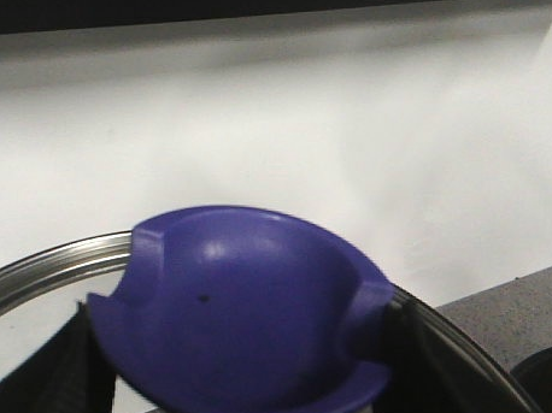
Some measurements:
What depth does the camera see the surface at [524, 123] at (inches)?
20.6 in.
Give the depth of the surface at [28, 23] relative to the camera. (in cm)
23.6 cm.
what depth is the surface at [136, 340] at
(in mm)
104 mm.
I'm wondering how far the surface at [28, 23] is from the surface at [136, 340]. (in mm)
182 mm.
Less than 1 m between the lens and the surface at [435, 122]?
Yes.
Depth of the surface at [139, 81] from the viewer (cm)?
33.3 cm.
